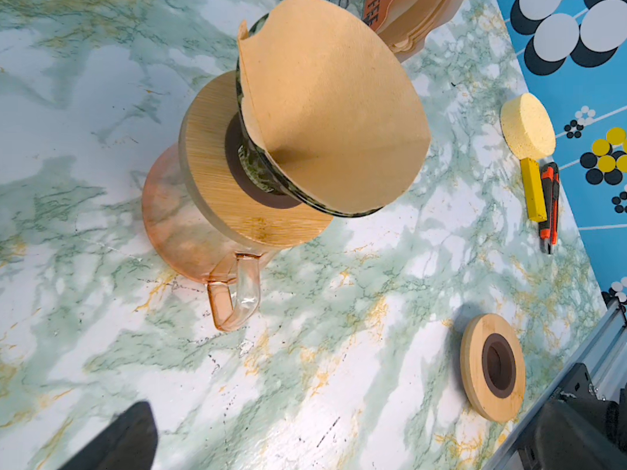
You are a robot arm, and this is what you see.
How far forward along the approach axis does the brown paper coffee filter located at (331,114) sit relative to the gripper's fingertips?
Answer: 15.3 centimeters
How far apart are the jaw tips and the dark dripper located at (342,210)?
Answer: 8.2 centimeters
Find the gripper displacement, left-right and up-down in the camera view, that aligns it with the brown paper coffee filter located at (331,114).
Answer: Left 0.5 centimeters, up 2.8 centimeters
